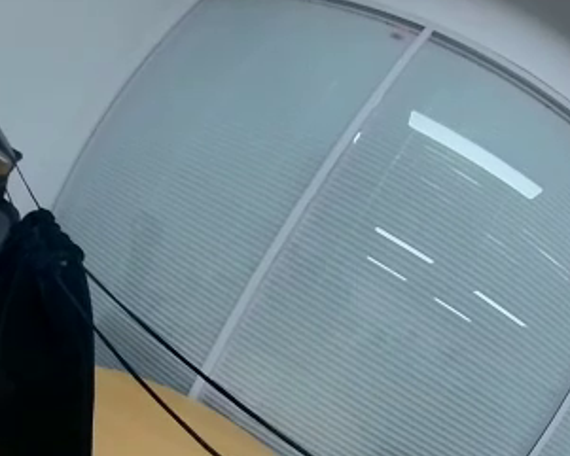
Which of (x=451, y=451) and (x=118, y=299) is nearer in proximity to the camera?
(x=451, y=451)

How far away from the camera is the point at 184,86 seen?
1193mm

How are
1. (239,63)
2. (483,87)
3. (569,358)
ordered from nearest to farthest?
(569,358)
(483,87)
(239,63)

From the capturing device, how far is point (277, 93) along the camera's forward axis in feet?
3.511

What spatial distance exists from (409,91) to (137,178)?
103.0cm

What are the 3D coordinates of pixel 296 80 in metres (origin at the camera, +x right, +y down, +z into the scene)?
(0.031, -0.545, 1.071)

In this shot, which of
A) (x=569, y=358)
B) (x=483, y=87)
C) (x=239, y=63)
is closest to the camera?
(x=569, y=358)

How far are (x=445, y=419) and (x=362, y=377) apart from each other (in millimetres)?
293

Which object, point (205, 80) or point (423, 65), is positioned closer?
point (423, 65)

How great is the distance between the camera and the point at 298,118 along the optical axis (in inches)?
40.12

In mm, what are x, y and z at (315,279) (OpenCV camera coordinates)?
(89, 149, 843)

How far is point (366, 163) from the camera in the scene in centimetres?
91.3

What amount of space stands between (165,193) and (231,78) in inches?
20.06

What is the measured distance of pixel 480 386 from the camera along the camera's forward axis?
2.055 ft

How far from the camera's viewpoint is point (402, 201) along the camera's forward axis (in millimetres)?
850

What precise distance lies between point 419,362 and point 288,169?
72.9 cm

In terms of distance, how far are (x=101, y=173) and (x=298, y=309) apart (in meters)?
1.015

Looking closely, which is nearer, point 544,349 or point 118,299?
point 544,349

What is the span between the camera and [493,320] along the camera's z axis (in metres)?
0.678

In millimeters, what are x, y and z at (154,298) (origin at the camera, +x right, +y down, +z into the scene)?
(-462, 222, 958)

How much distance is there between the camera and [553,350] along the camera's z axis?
59.6 cm

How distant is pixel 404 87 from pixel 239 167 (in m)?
0.627

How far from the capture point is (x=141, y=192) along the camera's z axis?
3.580 ft
